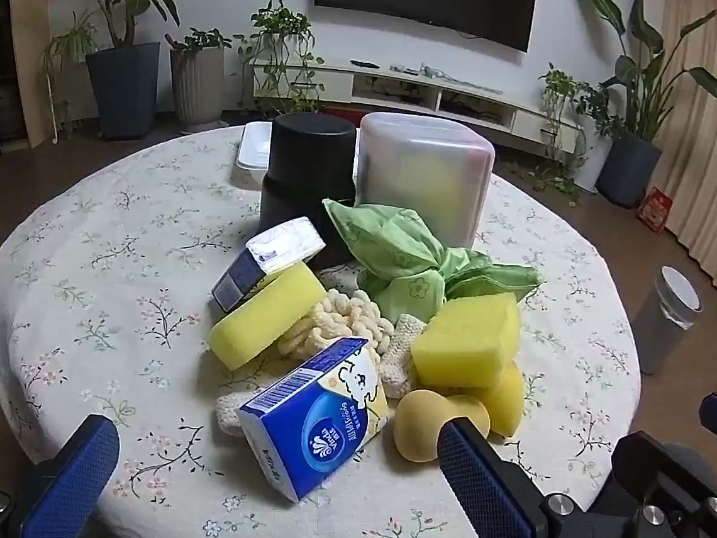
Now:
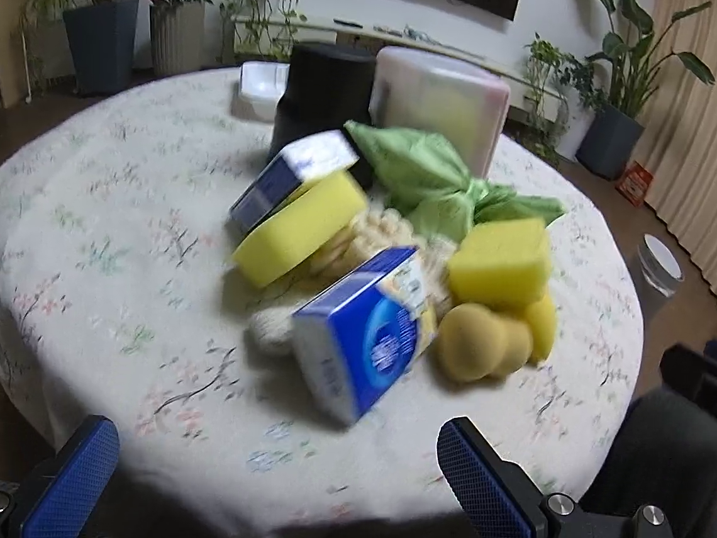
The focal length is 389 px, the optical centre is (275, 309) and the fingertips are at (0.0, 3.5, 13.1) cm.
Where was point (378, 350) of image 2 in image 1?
[317, 440]
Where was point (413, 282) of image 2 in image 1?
[358, 375]
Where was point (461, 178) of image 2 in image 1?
[434, 253]
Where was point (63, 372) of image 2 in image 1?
[59, 438]
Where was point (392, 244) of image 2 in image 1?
[350, 332]
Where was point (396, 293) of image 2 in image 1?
[339, 387]
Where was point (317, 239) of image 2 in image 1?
[276, 330]
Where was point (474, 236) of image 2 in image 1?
[443, 315]
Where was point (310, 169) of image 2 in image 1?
[273, 261]
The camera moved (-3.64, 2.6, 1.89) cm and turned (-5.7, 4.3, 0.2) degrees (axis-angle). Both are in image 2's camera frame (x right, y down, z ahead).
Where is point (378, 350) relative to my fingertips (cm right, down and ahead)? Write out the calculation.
In image 1: (317, 440)
Lens distortion: small
With the camera's turn undone = (317, 440) rotated by (5.7, -4.3, -0.2) degrees = (287, 398)
Parallax in x = 287 - 378 = -91 px
Pixels from centre = 287 - 275 = 12 px
Depth = (focal length · move right - pixels from centre · move ahead) / parallax = (389 · (-3.64) - 12 · 1.89) / (-91) = (-1415.96 - 22.68) / (-91) = -1438.64 / (-91) = 15.8 cm
Right of the camera = (x - centre x) · depth / focal length = (378 - 275) · 15.8 / 389 = 4.2 cm
Down from the camera = (y - centre y) · depth / focal length = (350 - 309) · 15.8 / 389 = 1.7 cm
From the fingertips = (right, down, depth) - fingertips = (4.2, 1.7, 15.8) - (0.0, 3.5, 13.1) = (4.2, -1.8, 2.7) cm
Between the fingers? no
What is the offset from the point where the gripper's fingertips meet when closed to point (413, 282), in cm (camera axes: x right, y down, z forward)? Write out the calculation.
In image 1: (358, 375)
Lens distortion: small
With the camera's turn undone = (358, 375) rotated by (5.7, -4.3, -0.2) degrees = (327, 335)
Parallax in x = 327 - 413 = -86 px
Pixels from centre = 327 - 275 = 52 px
Depth = (focal length · move right - pixels from centre · move ahead) / parallax = (389 · (-3.64) - 52 · 1.89) / (-86) = (-1415.96 - 98.28) / (-86) = -1514.24 / (-86) = 17.6 cm
Right of the camera ≈ 6.6 cm
Down from the camera ≈ -1.3 cm
From the fingertips = (right, down, depth) - fingertips = (6.6, -1.3, 17.6) - (0.0, 3.5, 13.1) = (6.6, -4.8, 4.5) cm
Between the fingers? no
